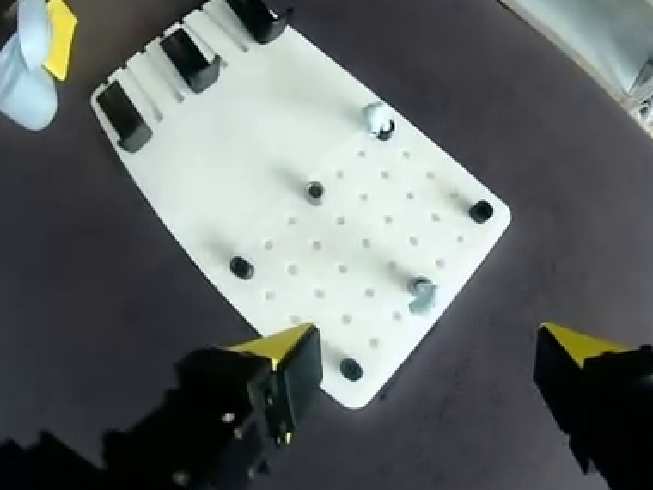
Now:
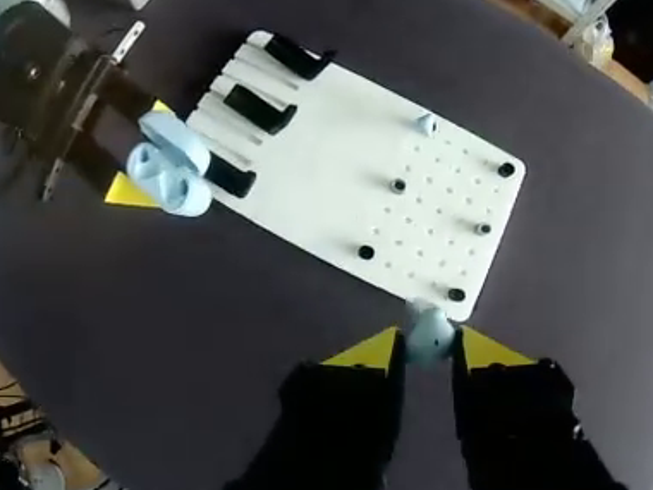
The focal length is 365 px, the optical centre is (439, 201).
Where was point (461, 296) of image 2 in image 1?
[357, 374]
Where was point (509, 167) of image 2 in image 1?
[486, 209]
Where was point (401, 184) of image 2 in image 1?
[318, 191]
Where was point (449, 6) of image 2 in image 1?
[462, 6]
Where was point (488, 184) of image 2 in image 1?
[450, 226]
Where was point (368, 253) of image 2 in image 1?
[244, 270]
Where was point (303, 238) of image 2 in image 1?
[180, 225]
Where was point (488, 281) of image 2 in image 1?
[413, 361]
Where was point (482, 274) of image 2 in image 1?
[403, 350]
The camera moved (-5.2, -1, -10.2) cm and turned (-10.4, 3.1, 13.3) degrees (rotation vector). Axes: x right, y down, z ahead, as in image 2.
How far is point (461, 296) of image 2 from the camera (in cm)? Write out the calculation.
Same point in image 1: (357, 374)
Lens distortion: too large to triangulate
Depth ≈ 29.0 cm
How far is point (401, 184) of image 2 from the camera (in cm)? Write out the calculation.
Same point in image 1: (318, 191)
Lens distortion: small
With the camera's turn undone = (318, 191) rotated by (10.4, -3.1, -13.3) degrees = (287, 155)
Shift in x = 287 - 401 = -114 px
Pixels from centre = 287 - 439 = -152 px
Depth = (focal length × move right - pixels from centre × move ahead) / shift = (365 × (-5.2) - (-152) × (-10.2)) / (-114) = (-1898 - 1550.4) / (-114) = -3448.4 / (-114) = 30.2 cm
